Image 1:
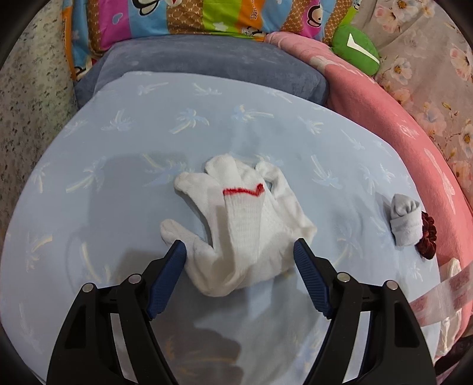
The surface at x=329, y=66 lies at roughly 0.479 m from the camera.
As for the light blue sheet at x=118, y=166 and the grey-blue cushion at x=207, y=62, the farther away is the grey-blue cushion.
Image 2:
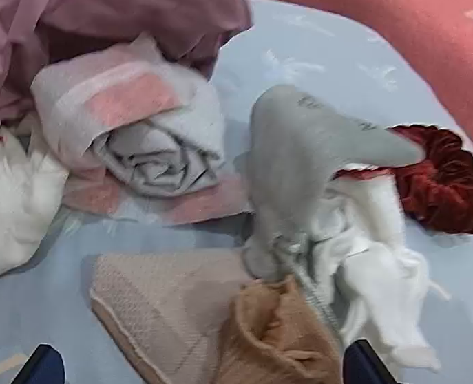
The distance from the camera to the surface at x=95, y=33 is 0.159 m.
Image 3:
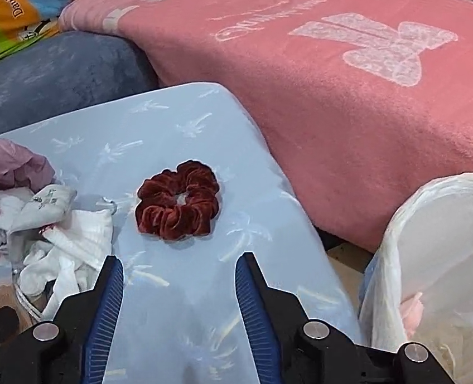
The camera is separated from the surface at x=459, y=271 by 0.338 m.
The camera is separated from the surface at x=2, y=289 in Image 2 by 0.144 m.
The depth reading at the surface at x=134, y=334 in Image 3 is 0.222 m.
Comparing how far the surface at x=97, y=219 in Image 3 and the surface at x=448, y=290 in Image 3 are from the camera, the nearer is the surface at x=97, y=219 in Image 3.
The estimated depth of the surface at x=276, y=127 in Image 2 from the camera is 0.162 m.
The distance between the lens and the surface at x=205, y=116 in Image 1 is 0.203 m.
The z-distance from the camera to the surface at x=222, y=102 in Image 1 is 0.227 m.
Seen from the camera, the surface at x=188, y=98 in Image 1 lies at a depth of 0.220 m.
